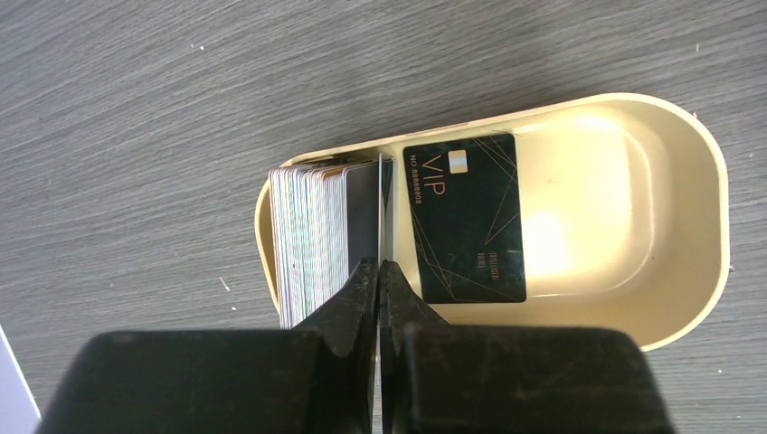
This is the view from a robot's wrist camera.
<question>Right or left: which way would the tan tray located at <624, 216> need to move to be horizontally centred in the frame?</question>
<answer>left</answer>
<question>Quick one: in the image, is the tan tray located at <624, 216> right of the black card or left of it?</question>
<answer>right</answer>
<question>Is the black card over 3 centimeters wide?</question>
<answer>yep</answer>
